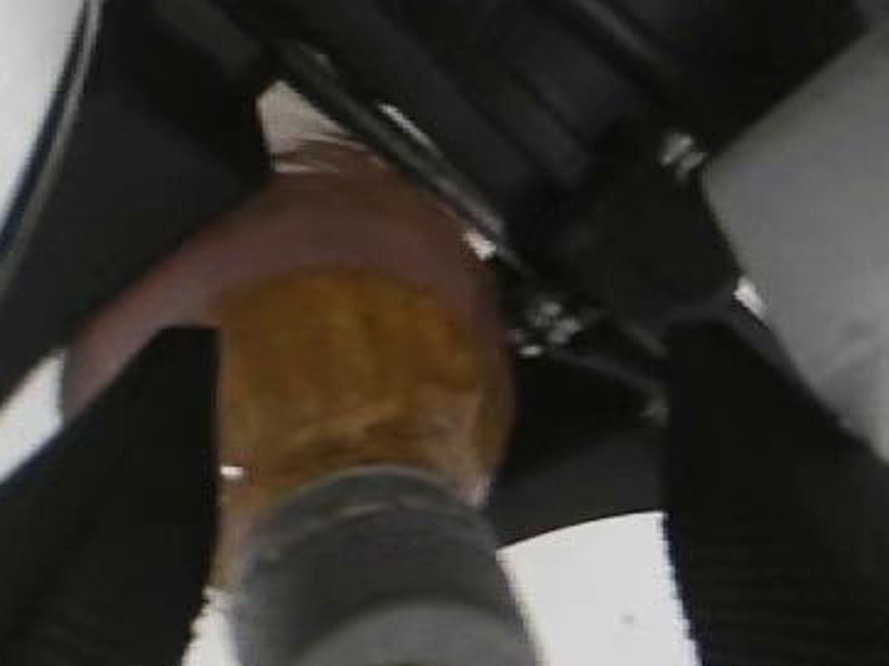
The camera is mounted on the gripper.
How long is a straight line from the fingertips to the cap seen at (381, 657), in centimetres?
2.4

